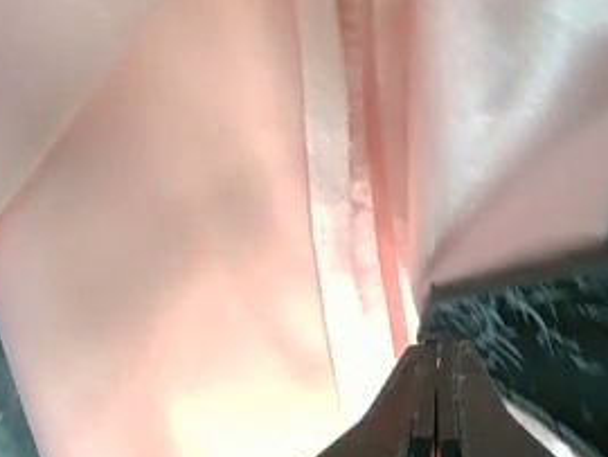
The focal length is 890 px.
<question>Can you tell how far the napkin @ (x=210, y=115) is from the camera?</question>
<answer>16.3 centimetres.</answer>
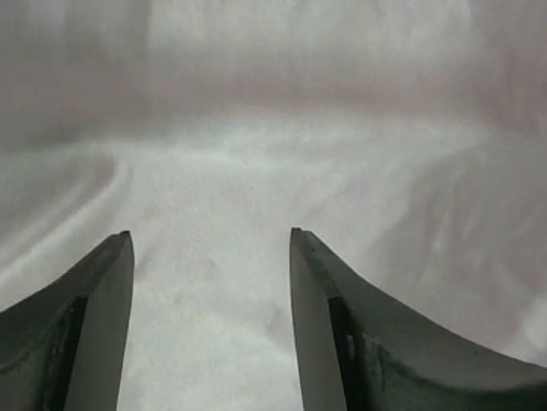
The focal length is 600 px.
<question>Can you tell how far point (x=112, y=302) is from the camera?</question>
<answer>12.1 centimetres.</answer>
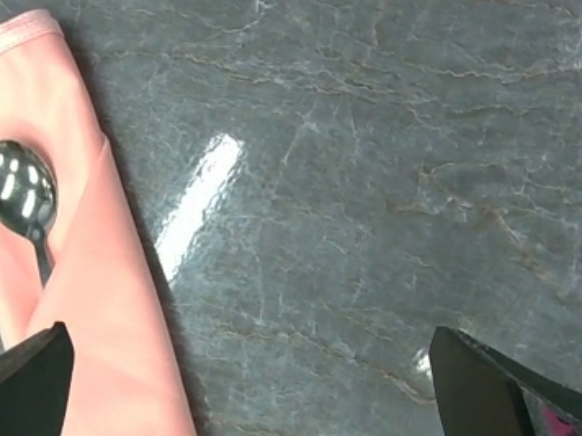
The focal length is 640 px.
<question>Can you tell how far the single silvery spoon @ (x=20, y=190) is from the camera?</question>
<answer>30.1 centimetres.</answer>
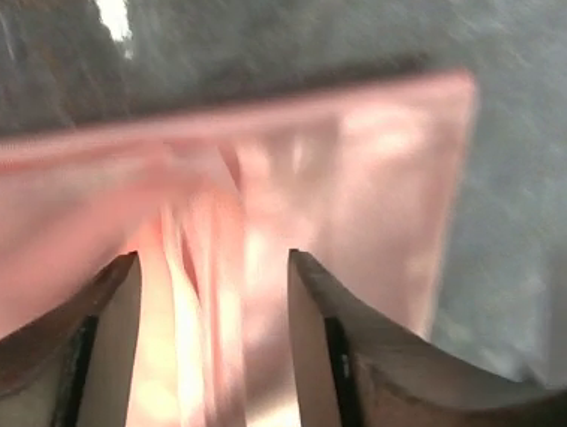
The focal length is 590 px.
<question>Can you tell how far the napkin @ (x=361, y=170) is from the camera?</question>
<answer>19.1 centimetres.</answer>
